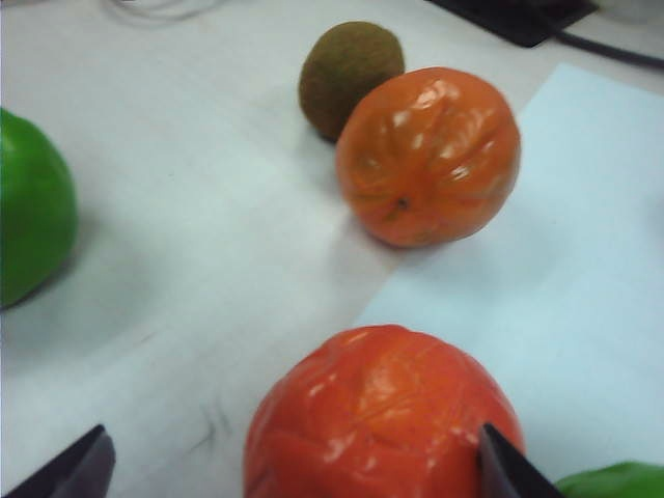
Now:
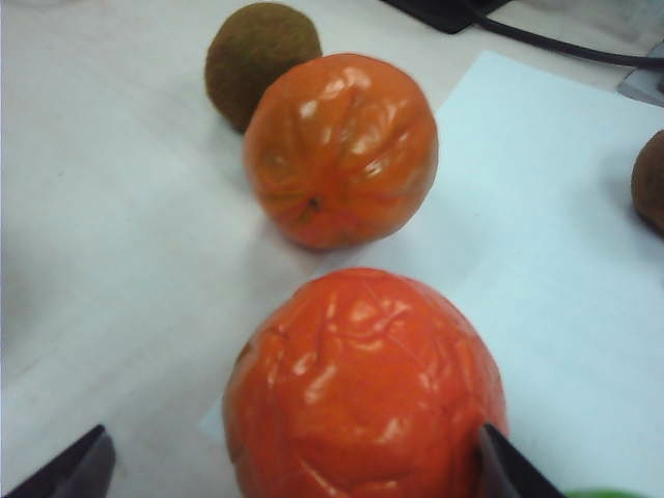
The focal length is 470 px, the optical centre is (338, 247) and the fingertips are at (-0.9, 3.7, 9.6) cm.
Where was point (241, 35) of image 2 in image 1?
[334, 52]
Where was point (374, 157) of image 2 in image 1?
[460, 162]
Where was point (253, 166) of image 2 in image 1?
[346, 169]
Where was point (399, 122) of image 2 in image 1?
[486, 130]
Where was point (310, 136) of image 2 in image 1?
[402, 142]
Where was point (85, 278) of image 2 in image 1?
[192, 266]
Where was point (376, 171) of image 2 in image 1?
[461, 175]
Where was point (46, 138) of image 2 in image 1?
[156, 142]
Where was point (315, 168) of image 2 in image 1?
[406, 171]
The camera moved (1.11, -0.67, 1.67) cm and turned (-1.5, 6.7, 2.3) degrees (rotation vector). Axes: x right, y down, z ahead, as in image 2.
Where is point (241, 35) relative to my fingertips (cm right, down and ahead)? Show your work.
Same point in image 1: (334, 52)
Lens distortion: small
With the camera's turn undone = (334, 52) rotated by (1.5, -6.7, -2.3) degrees = (270, 37)
Disparity in x = 270 - 241 = 29 px
Pixels from centre = 270 - 338 = -68 px
Depth = (focal length * move right - pixels from centre * move ahead) / disparity = (470 * 1.11 - (-68) * 1.67) / 29 = (521.7 - (-113.56)) / 29 = 635.26 / 29 = 21.9 cm
Right of the camera = (x - centre x) * depth / focal length = (241 - 338) * 21.9 / 470 = -4.5 cm
Down from the camera = (y - centre y) * depth / focal length = (35 - 247) * 21.9 / 470 = -9.9 cm
Offset = (right, down, depth) - fingertips = (-4.5, -9.9, 21.9) - (-0.9, 3.7, 9.6) = (-3.6, -13.6, 12.3) cm
Would closing now pinch that exact spot? no
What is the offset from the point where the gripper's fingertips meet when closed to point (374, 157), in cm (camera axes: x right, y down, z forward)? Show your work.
Same point in image 1: (460, 162)
Lens distortion: small
With the camera's turn undone = (460, 162) rotated by (1.5, -6.7, -2.3) degrees = (400, 148)
Disparity in x = 400 - 374 = 26 px
Pixels from centre = 400 - 338 = 62 px
Depth = (focal length * move right - pixels from centre * move ahead) / disparity = (470 * 1.11 - 62 * 1.67) / 26 = (521.7 - 103.54) / 26 = 418.16 / 26 = 16.1 cm
Right of the camera = (x - centre x) * depth / focal length = (374 - 338) * 16.1 / 470 = 1.2 cm
Down from the camera = (y - centre y) * depth / focal length = (157 - 247) * 16.1 / 470 = -3.1 cm
Offset = (right, down, depth) - fingertips = (1.2, -3.1, 16.1) - (-0.9, 3.7, 9.6) = (2.1, -6.8, 6.5) cm
Would closing now pinch that exact spot? no
